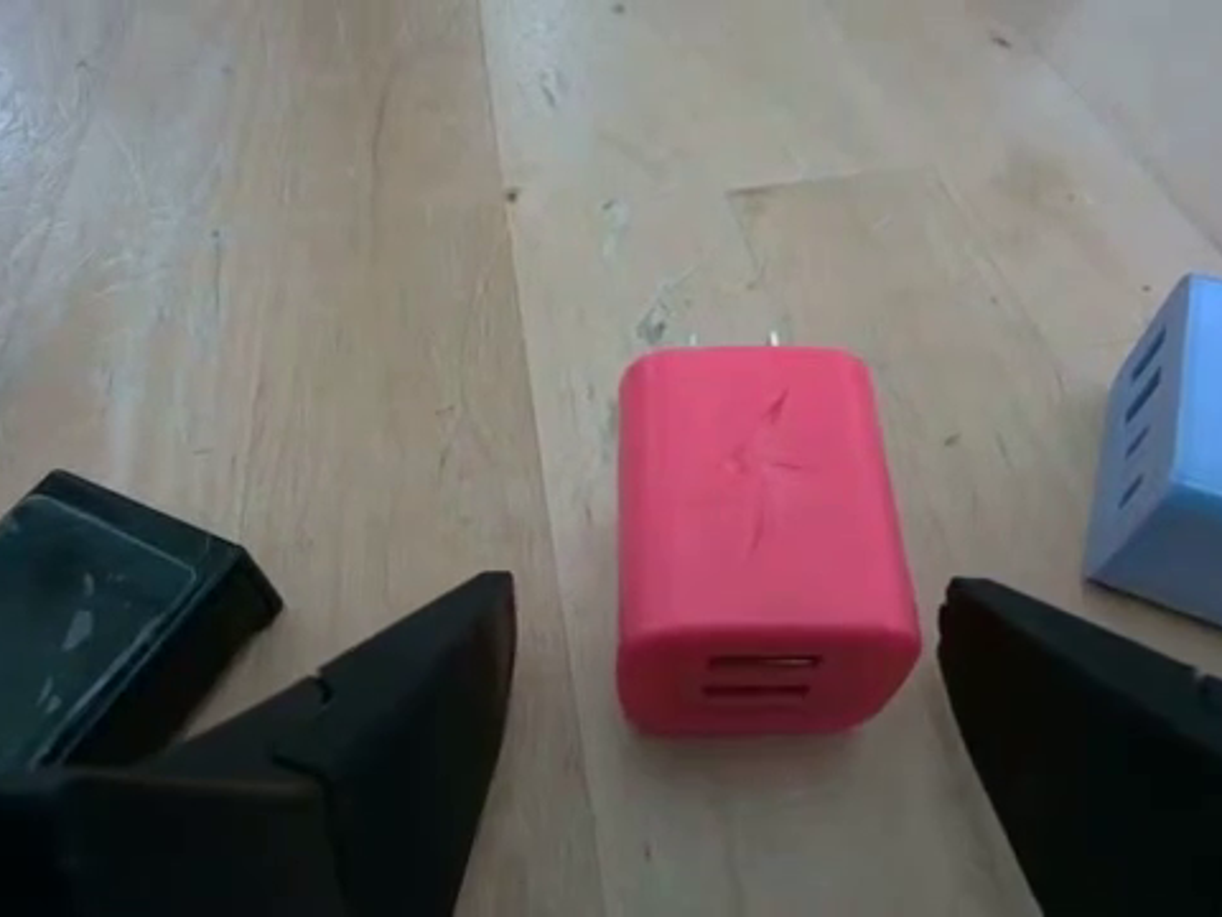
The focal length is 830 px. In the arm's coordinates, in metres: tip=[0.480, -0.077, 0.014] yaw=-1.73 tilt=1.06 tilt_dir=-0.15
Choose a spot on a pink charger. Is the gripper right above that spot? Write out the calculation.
Pink charger: at (759, 538)
Going straight down, the gripper lands at: (722, 603)
Error right in the image ≈ 0.001 m
Error up in the image ≈ -0.007 m (as if seen from straight overhead; perspective puts the point's pixel above the landing spot)
Image right, in the arm's axes = (cos(yaw), sin(yaw)) = (cos(-1.73), sin(-1.73)) = (-0.159, -0.987)
Image up, in the arm's axes = (-sin(yaw), cos(yaw)) = (0.987, -0.159)
Move = error right * image right + error up * image up = 0.001 * (-0.159, -0.987) + (-0.007) * (0.987, -0.159) = (-0.007, 0.000) m
Goal = tip + move = (0.480, -0.077) + (-0.007, 0.000) = (0.473, -0.077) m
Length of the move = sqrt((-0.007)^2 + 0.000^2) = 0.007 m
Lined up (within 0.02 m)? 0.007 < 0.02, so yes
